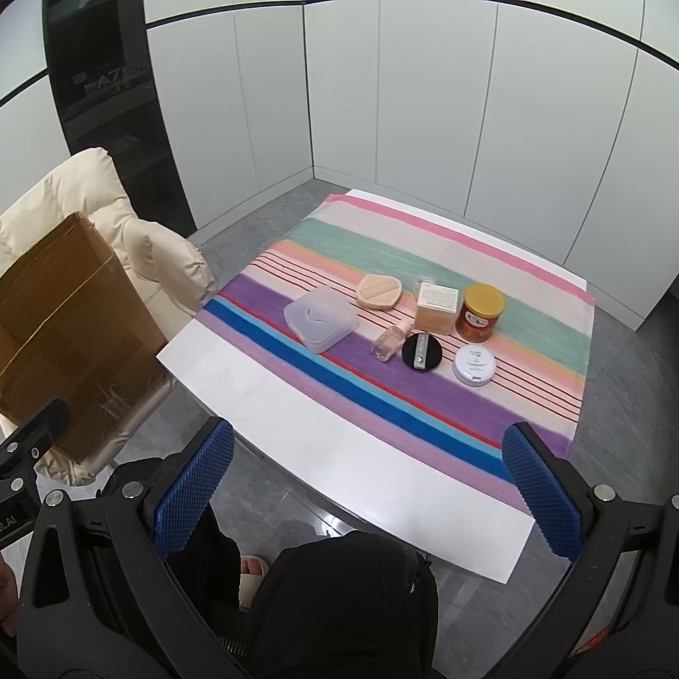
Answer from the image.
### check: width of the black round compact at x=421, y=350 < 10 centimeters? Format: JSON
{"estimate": true}

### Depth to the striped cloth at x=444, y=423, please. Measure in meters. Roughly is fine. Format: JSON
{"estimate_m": 0.36}

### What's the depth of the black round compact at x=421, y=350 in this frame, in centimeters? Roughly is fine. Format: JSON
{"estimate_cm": 41}

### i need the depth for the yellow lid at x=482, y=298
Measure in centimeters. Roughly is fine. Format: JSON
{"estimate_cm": 40}

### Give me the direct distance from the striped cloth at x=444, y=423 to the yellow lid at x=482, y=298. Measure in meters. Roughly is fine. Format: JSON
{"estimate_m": 0.17}

